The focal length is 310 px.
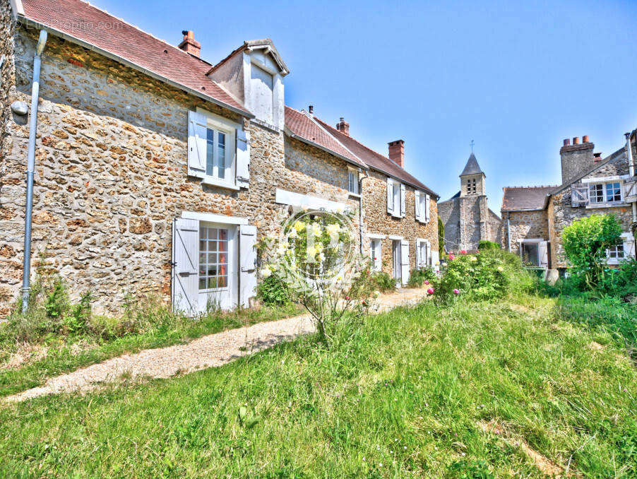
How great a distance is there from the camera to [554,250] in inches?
663

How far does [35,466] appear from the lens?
5.76 ft

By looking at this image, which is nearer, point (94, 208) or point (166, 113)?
point (94, 208)

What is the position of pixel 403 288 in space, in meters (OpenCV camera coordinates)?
(3.23, 1.86, 11.68)

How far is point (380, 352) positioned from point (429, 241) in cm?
1281

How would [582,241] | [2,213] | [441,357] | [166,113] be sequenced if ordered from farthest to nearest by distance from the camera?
[582,241] → [166,113] → [2,213] → [441,357]

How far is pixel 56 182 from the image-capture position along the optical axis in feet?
14.6

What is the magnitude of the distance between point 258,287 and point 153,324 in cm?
242

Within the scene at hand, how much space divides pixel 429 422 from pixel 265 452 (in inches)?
44.1

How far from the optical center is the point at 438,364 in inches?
119

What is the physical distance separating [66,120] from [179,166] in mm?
1716

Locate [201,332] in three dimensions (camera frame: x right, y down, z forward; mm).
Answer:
(-1899, 1509, 5000)

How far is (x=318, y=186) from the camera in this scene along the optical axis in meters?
9.24

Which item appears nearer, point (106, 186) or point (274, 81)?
point (106, 186)

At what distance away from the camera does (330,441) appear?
6.63ft

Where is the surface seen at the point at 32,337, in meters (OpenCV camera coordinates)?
(-3.59, 1.23, 3.86)

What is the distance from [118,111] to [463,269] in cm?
705

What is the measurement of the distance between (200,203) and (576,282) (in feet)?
26.6

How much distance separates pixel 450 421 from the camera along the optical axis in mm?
2119

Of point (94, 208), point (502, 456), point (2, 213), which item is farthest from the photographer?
point (94, 208)

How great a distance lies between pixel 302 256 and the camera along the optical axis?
341 cm

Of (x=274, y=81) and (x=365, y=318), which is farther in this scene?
(x=274, y=81)

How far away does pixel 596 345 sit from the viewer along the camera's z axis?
3281 mm
